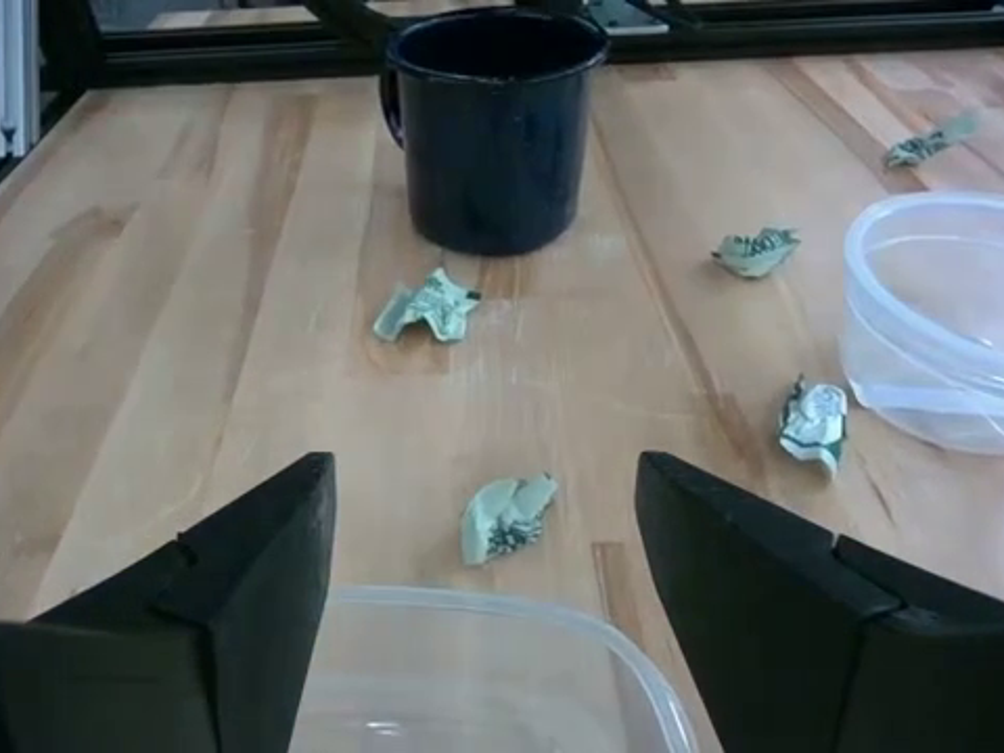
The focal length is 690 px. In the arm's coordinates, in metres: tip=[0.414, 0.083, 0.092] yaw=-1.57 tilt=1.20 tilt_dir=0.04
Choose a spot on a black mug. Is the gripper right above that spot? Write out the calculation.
Black mug: pixel (494, 126)
Going straight down, the gripper lands at: (515, 742)
Offset right in the picture ≈ 0.009 m, after correcting for the viewing angle (in raw pixels, the point is left of the landing spot)
Offset up in the picture ≈ 0.215 m
Picture right, in the arm's axes = (cos(yaw), sin(yaw)) = (cos(-1.57), sin(-1.57)) = (0.001, -1.000)
Picture up, in the arm's axes = (-sin(yaw), cos(yaw)) = (1.000, 0.001)
Move = offset right * picture right + offset up * picture up = 0.009 * (0.001, -1.000) + 0.215 * (1.000, 0.001) = (0.215, -0.009) m
Target = tip + move = (0.414, 0.083) + (0.215, -0.009) = (0.629, 0.074) m
Length of the move = sqrt(0.215^2 + (-0.009)^2) = 0.215 m
Lined up (within 0.02 m)? 0.215 >= 0.02, so no
